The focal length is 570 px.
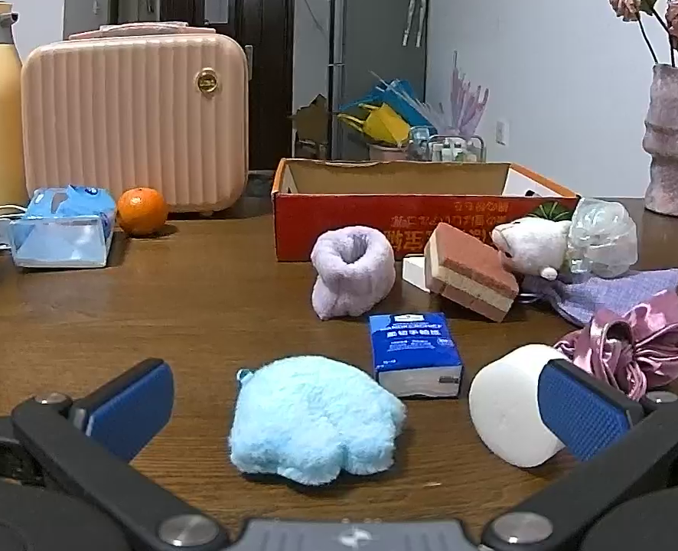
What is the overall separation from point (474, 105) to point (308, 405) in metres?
2.378

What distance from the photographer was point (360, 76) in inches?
125.12

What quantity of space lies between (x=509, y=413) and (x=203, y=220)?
1.774 ft

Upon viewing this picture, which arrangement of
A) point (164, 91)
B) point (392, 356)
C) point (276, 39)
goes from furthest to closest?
point (276, 39), point (164, 91), point (392, 356)

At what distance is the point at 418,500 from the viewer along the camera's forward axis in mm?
261

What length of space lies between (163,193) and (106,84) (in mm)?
160

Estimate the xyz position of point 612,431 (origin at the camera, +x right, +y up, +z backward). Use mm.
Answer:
(55, -33, -104)

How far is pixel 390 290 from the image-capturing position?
515 mm

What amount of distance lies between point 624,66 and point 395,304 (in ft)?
3.772

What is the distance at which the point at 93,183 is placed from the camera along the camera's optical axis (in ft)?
2.265

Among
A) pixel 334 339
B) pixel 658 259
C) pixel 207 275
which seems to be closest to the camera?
pixel 334 339

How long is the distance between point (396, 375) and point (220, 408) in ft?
0.351

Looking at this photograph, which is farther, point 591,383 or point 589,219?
point 589,219

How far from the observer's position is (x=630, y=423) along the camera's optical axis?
9.8 cm

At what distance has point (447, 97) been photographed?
9.203 ft

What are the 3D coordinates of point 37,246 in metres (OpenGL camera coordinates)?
(-0.305, 0.024, -0.521)

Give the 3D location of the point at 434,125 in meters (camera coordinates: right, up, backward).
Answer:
(0.460, 0.720, -2.679)

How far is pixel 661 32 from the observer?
1.066 metres

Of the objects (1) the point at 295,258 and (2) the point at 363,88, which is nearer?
(1) the point at 295,258

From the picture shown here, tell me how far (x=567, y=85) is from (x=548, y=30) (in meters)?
0.231

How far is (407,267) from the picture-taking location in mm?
532

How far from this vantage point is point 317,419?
276 mm

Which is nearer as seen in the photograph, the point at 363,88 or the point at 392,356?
the point at 392,356
